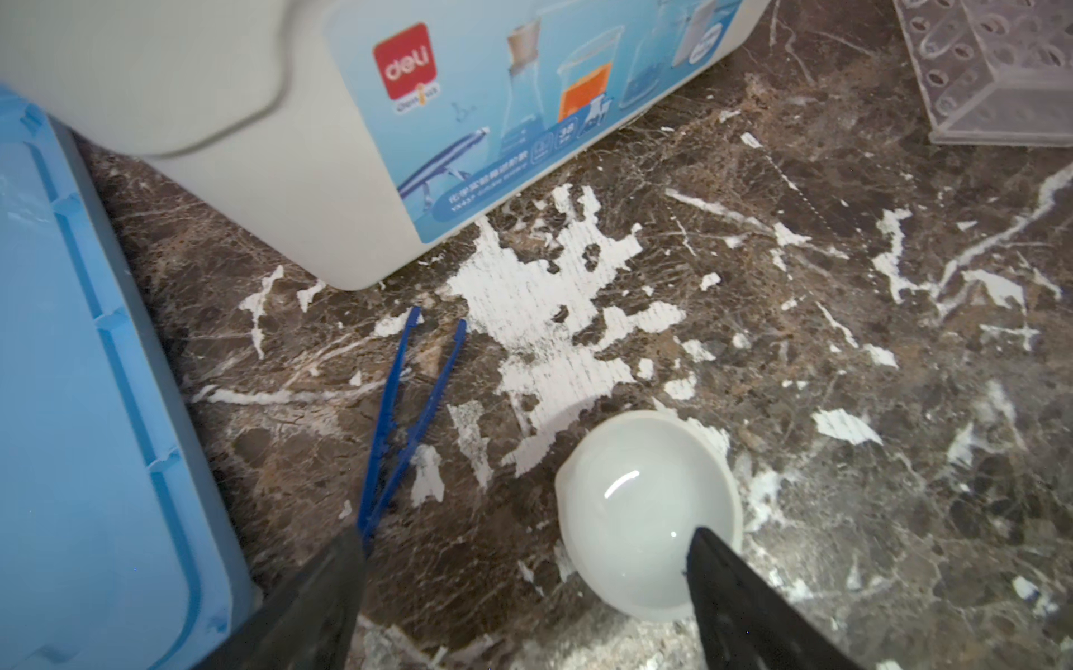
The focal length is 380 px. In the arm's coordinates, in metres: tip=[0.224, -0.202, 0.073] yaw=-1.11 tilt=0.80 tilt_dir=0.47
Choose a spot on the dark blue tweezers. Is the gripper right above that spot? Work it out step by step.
Dark blue tweezers: pixel (386, 415)
Where the gripper would land: (521, 521)
Error right in the picture: about -0.058 m
Error up in the picture: about 0.041 m
Picture right, in the arm's axes = (cos(yaw), sin(yaw)) = (cos(-1.11), sin(-1.11)) = (0.445, -0.896)
Picture up, in the arm's axes = (-sin(yaw), cos(yaw)) = (0.896, 0.445)
Move = error right * picture right + error up * picture up = -0.058 * (0.445, -0.896) + 0.041 * (0.896, 0.445) = (0.011, 0.070) m
New position = tip + move = (0.224, -0.202) + (0.011, 0.070) = (0.235, -0.132) m
Distance to move = sqrt(0.011^2 + 0.070^2) = 0.071 m
Lined up (within 0.02 m)? 0.071 >= 0.02, so no
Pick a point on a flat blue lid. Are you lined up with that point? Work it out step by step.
Flat blue lid: pixel (87, 406)
Where the gripper would land: (521, 521)
Error right in the picture: about -0.195 m
Error up in the picture: about 0.046 m
Picture right, in the arm's axes = (cos(yaw), sin(yaw)) = (cos(-1.11), sin(-1.11)) = (0.445, -0.896)
Picture up, in the arm's axes = (-sin(yaw), cos(yaw)) = (0.896, 0.445)
Move = error right * picture right + error up * picture up = -0.195 * (0.445, -0.896) + 0.046 * (0.896, 0.445) = (-0.046, 0.195) m
New position = tip + move = (0.224, -0.202) + (-0.046, 0.195) = (0.178, -0.007) m
Distance to move = sqrt((-0.046)^2 + 0.195^2) = 0.200 m
Lined up (within 0.02 m)? 0.200 >= 0.02, so no
